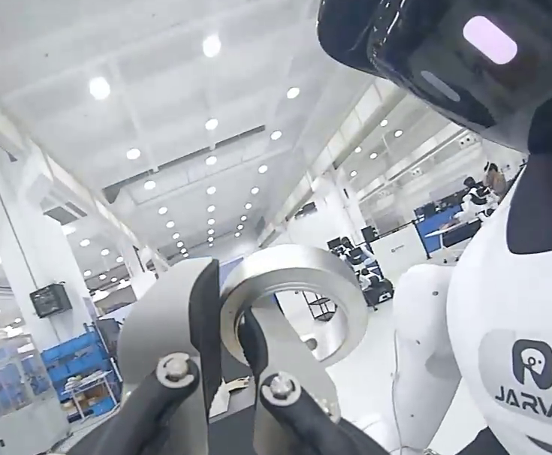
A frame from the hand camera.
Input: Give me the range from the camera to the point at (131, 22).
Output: ~15.5 ft
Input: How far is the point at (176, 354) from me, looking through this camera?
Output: ~0.3 ft
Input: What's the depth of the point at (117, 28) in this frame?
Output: ~15.4 ft
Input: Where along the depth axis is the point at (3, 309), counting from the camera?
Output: ~20.5 ft
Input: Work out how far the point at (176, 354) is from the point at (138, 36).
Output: ~18.8 ft
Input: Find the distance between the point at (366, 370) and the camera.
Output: ~12.0 ft
